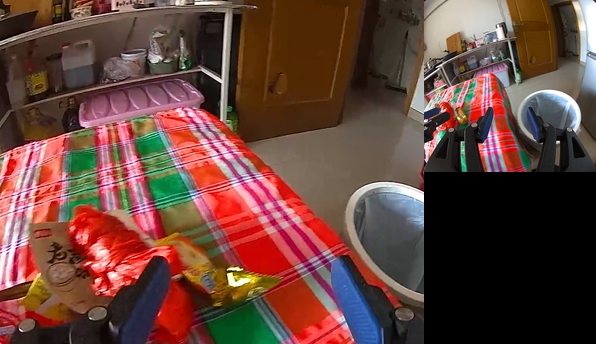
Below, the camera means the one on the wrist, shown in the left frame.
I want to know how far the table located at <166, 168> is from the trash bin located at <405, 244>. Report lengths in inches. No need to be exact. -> 18 inches
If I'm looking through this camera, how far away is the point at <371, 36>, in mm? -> 2341 millimetres
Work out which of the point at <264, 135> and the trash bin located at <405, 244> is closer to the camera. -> The trash bin located at <405, 244>
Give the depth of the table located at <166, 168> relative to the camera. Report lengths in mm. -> 353 millimetres
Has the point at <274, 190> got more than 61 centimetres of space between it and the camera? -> No
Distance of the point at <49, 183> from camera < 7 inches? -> No
